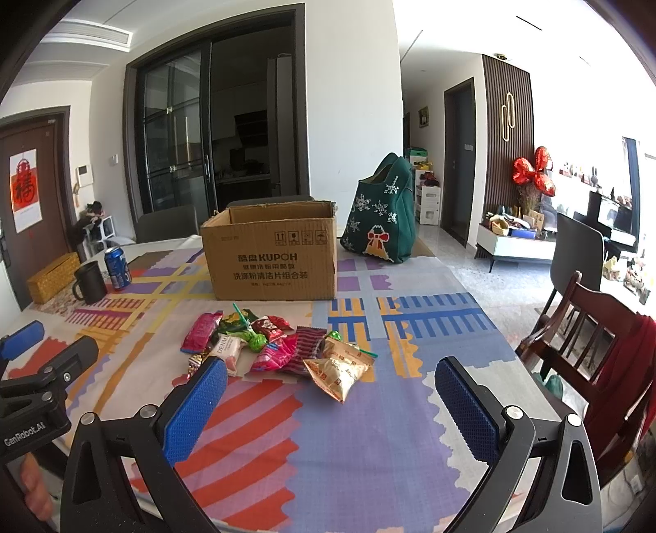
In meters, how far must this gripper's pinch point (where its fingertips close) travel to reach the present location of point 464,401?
0.072

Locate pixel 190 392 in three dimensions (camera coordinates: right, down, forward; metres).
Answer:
(-0.050, 0.039, 0.074)

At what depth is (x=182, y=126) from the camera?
4.559 ft

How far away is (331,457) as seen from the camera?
197mm

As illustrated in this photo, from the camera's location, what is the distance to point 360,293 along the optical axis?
465mm

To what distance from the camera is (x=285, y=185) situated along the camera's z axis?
1.727 meters

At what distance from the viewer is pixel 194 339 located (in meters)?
0.325

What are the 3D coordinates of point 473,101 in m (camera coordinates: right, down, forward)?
(1.546, -1.968, 1.893)

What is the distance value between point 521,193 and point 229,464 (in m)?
2.988

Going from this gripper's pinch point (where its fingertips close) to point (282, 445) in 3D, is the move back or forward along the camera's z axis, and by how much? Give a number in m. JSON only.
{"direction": "forward", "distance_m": 0.079}

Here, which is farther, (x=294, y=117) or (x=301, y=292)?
(x=294, y=117)

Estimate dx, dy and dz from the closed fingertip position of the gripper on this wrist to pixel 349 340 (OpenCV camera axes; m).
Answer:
(0.024, 0.045, 0.223)

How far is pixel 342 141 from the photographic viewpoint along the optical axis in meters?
1.376

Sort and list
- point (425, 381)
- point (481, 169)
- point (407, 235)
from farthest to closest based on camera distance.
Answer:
point (481, 169) → point (407, 235) → point (425, 381)

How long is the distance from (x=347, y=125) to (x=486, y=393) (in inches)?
63.00

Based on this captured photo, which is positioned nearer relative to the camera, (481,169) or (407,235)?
(407,235)

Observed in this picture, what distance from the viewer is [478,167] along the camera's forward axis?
2.177 metres

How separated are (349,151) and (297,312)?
132.0 centimetres

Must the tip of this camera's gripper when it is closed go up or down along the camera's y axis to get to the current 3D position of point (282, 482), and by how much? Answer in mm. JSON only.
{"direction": "down", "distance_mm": 144}

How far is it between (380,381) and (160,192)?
85.35 inches

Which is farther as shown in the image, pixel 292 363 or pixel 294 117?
pixel 294 117

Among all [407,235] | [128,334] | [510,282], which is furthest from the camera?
[510,282]

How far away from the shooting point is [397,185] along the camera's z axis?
52.7 centimetres

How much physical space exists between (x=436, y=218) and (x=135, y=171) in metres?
3.799

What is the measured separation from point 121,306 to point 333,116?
1.456m

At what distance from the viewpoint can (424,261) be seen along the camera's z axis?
0.584m

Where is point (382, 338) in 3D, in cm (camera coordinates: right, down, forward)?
(7.3, 8.0, 35.3)
